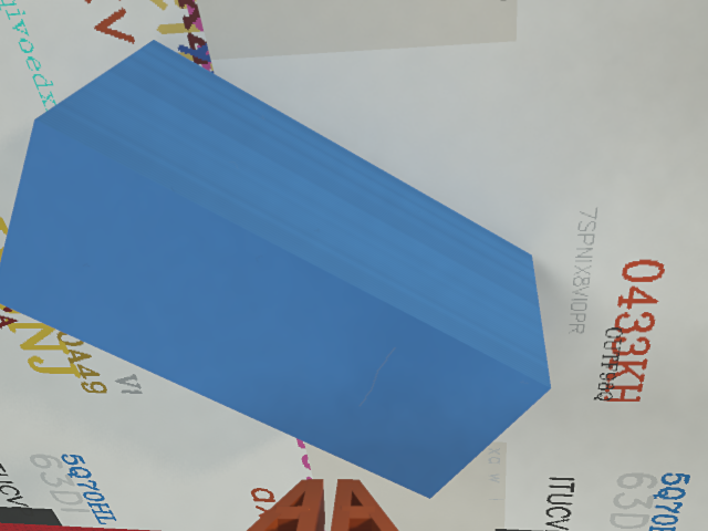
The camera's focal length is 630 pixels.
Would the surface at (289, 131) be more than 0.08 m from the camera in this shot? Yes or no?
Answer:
Yes
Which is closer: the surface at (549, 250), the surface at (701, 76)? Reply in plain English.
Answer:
Comparing the surface at (549, 250) with the surface at (701, 76), the nearer to the camera is the surface at (701, 76).
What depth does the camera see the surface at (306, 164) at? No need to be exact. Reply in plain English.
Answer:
Relative to the camera, the surface at (306, 164) sits at a depth of 0.13 m.
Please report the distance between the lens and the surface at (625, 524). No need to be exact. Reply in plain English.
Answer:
The range from the camera to the surface at (625, 524) is 0.20 m.
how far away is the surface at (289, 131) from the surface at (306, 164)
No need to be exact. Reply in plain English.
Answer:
The segment joining the surface at (306, 164) and the surface at (289, 131) has a length of 0.01 m.
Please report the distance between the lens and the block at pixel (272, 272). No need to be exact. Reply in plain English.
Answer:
The picture puts the block at pixel (272, 272) at a depth of 0.11 m.
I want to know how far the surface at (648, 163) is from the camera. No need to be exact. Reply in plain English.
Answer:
The surface at (648, 163) appears at a camera distance of 0.13 m.
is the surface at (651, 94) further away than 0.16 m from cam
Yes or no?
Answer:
No
